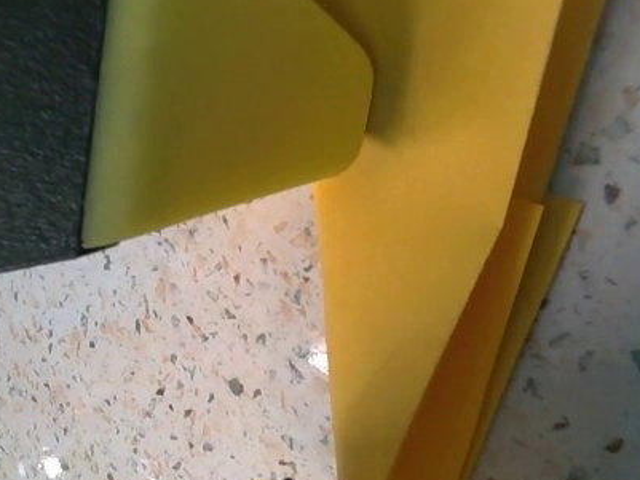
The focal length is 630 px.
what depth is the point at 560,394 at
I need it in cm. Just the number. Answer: 8.4
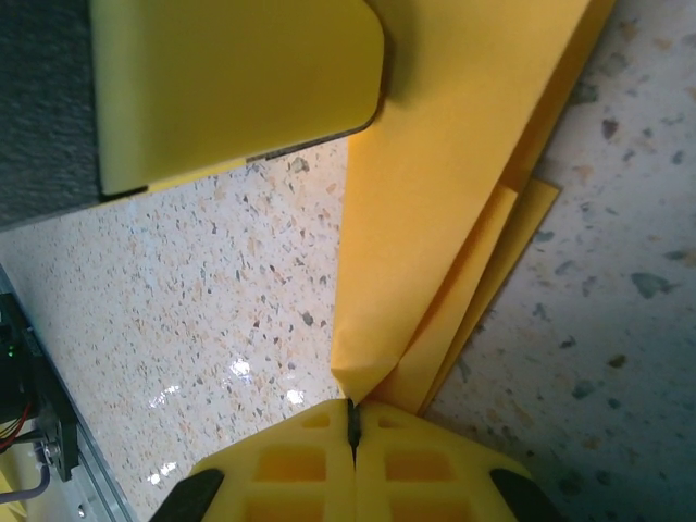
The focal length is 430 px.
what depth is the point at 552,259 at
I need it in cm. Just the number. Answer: 6.3
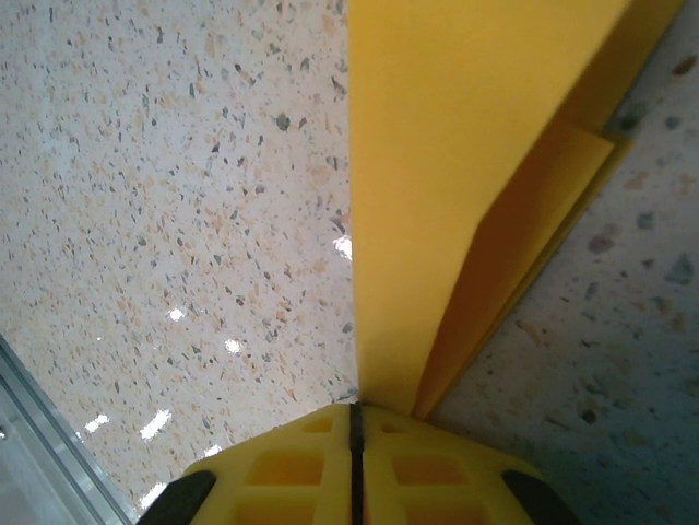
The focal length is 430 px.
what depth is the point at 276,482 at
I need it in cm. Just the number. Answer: 7.0
